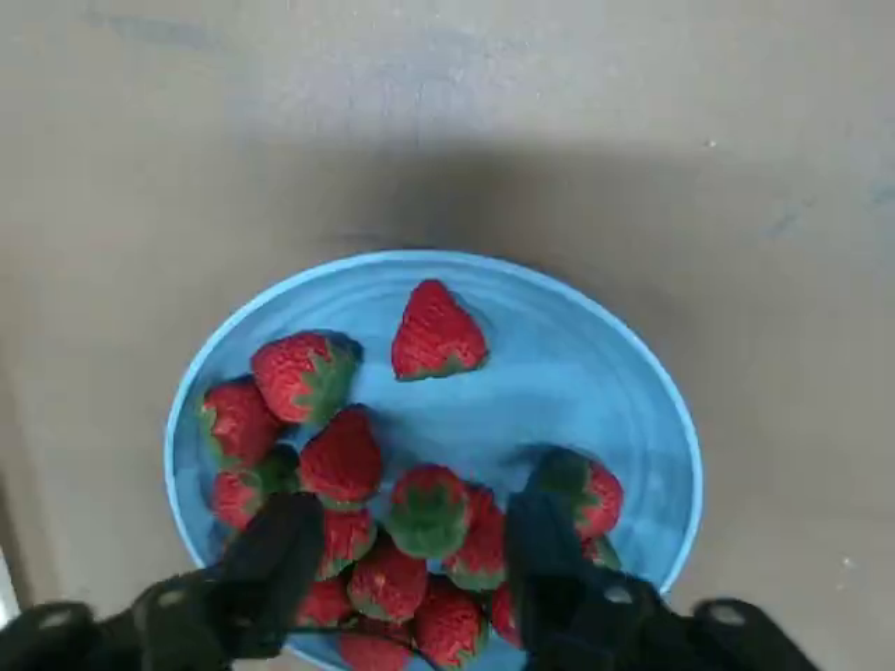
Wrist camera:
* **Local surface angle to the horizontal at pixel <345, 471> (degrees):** 39 deg
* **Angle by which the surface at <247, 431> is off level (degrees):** 42 deg
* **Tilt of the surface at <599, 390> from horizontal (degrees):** 14 deg
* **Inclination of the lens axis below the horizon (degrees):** 68 deg
